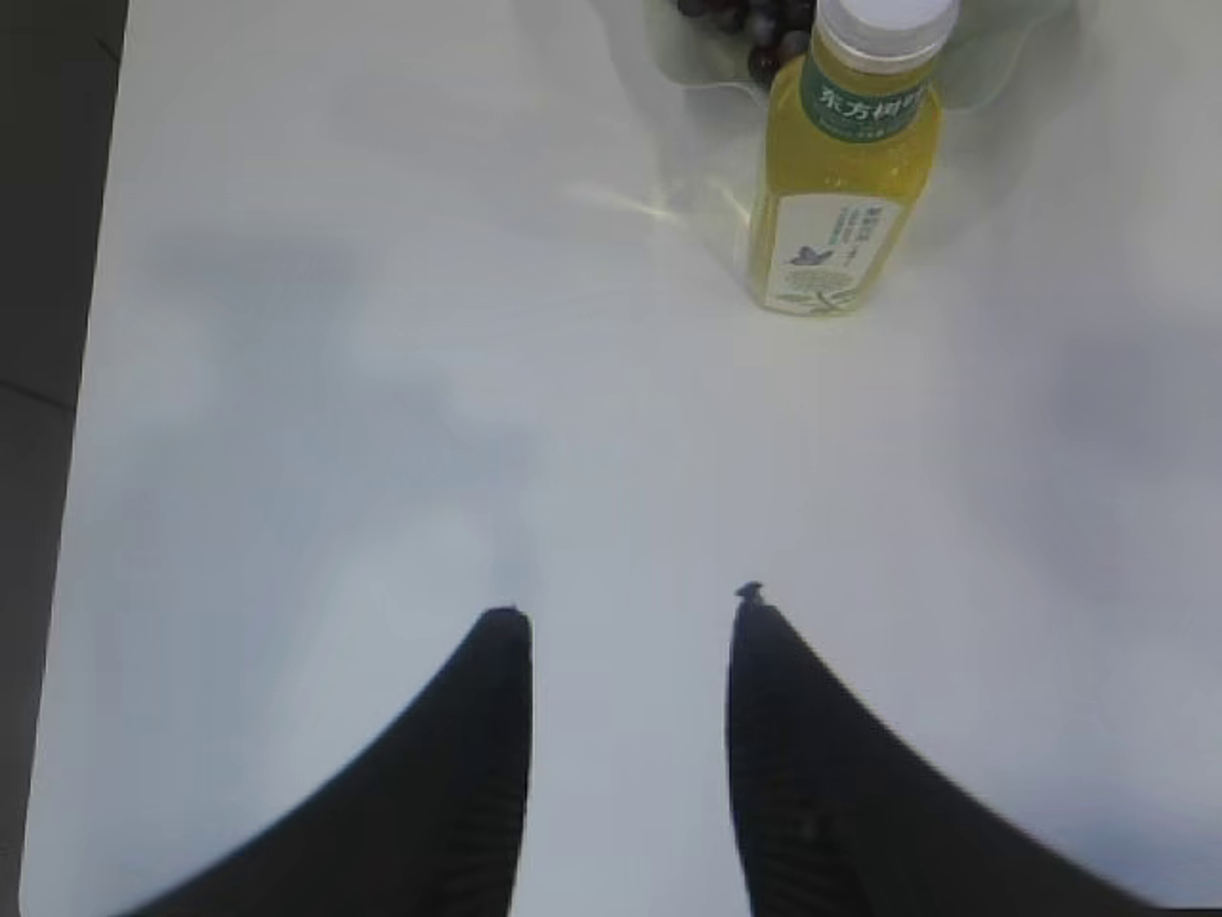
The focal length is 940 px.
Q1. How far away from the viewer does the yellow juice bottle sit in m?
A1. 0.311

